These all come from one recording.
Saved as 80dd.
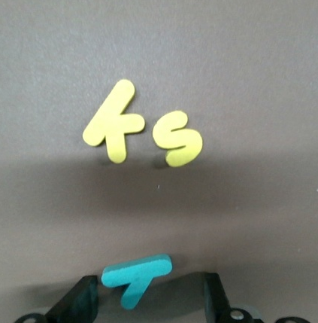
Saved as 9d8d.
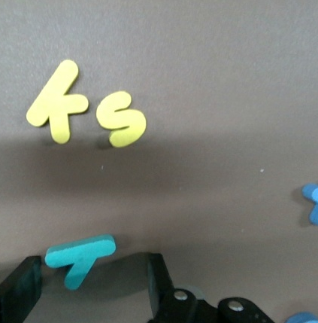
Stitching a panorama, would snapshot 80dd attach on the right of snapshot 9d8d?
no

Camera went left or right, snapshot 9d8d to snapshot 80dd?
left

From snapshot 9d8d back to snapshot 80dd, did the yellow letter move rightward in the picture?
yes

